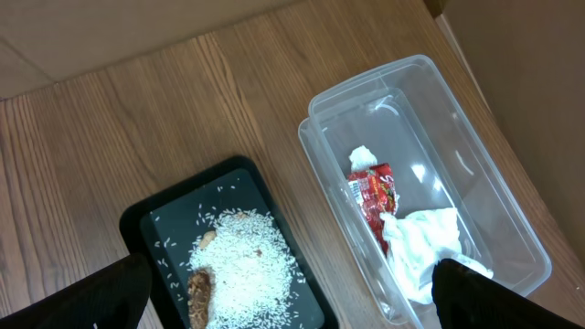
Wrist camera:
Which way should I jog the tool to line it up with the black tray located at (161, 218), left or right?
Left
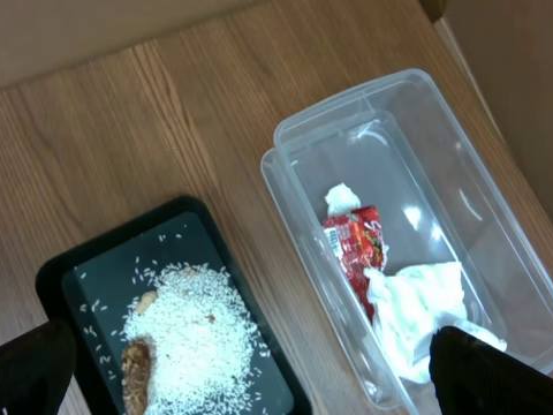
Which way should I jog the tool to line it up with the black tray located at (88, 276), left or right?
Left
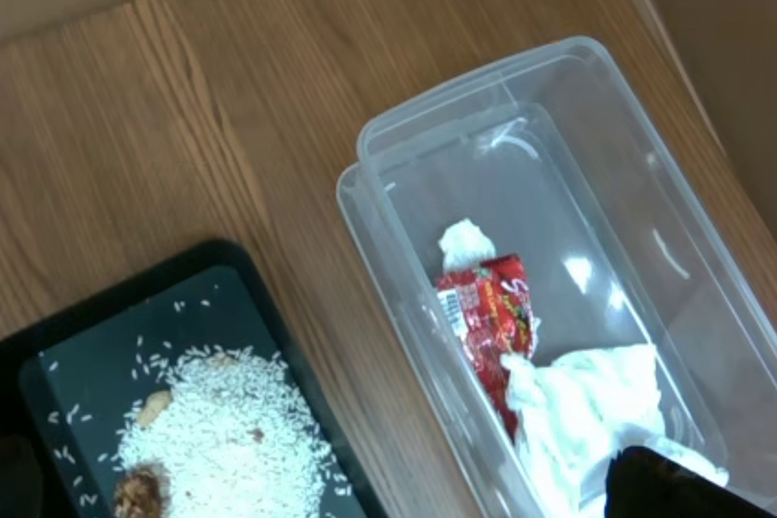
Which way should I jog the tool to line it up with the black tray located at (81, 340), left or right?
Left
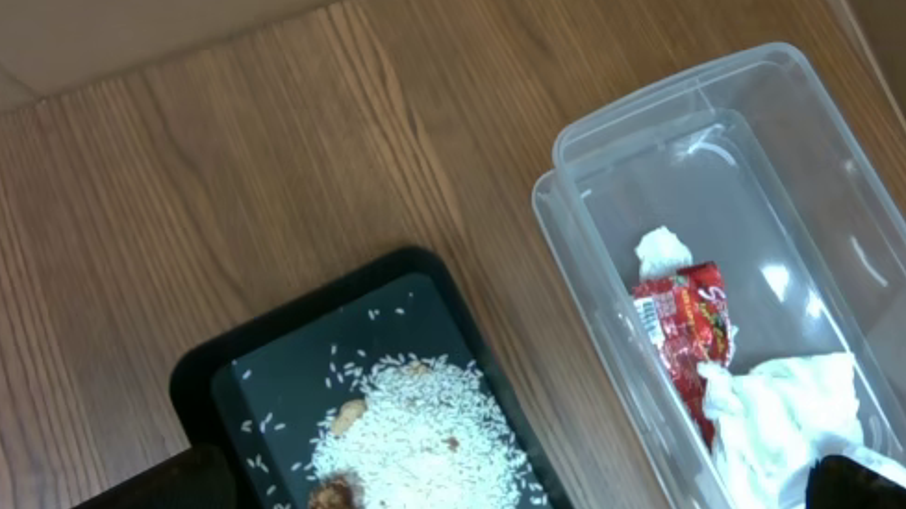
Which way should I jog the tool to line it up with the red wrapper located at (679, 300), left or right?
Right
